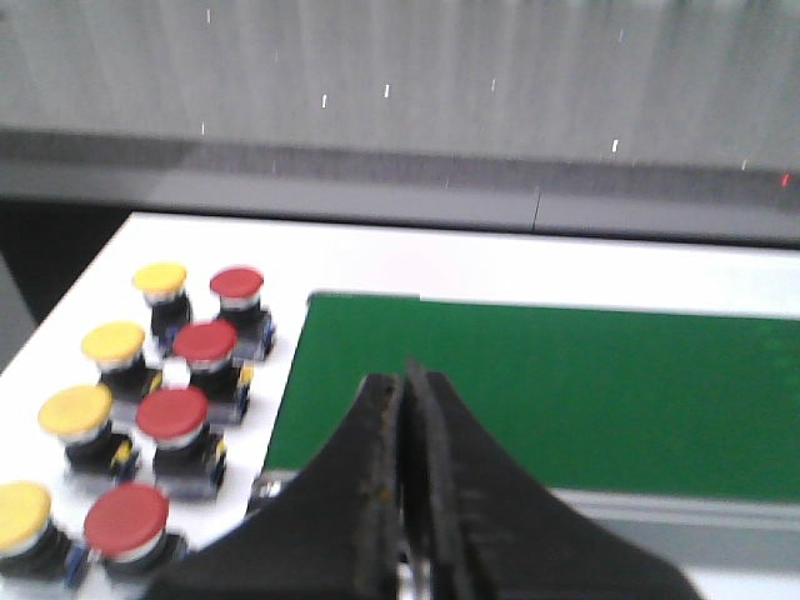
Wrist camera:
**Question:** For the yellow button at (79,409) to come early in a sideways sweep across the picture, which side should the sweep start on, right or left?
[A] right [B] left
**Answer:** [B]

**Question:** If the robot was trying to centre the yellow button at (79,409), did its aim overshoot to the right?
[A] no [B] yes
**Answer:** [B]

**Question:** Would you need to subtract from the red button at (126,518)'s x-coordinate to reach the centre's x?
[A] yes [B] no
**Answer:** [B]

